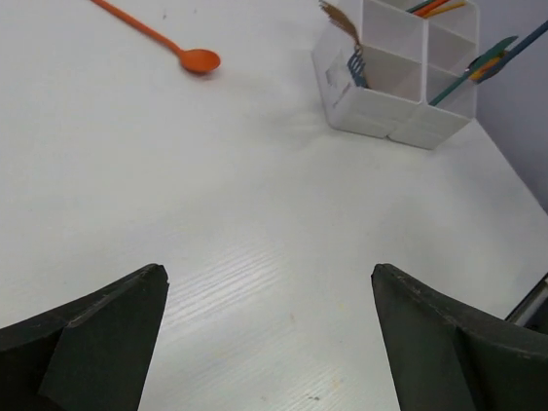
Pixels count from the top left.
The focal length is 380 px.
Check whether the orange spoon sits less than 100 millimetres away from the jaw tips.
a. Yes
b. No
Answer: b.
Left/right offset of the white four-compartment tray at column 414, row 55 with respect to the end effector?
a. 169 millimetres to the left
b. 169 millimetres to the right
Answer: b.
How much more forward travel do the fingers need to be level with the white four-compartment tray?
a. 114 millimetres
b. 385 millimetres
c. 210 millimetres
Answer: b.
